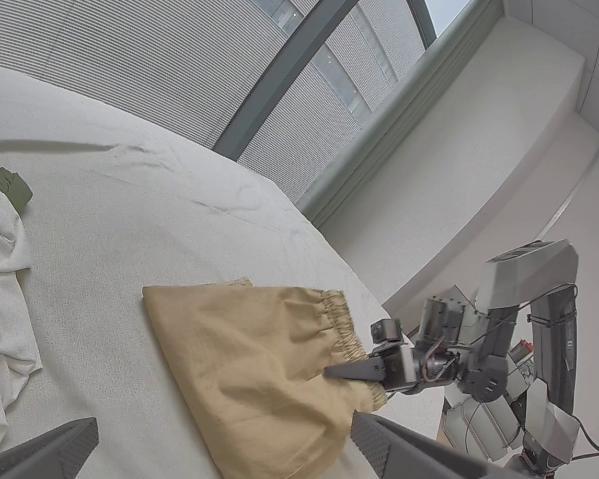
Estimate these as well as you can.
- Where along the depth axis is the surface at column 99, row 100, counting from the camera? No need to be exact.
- About 87cm
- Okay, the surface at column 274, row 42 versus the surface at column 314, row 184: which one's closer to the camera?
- The surface at column 274, row 42
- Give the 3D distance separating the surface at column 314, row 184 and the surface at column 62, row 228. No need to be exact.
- About 177cm
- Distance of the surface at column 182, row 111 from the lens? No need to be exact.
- About 119cm
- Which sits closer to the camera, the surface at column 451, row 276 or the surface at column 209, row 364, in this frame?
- The surface at column 209, row 364
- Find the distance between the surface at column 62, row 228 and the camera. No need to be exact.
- About 25cm
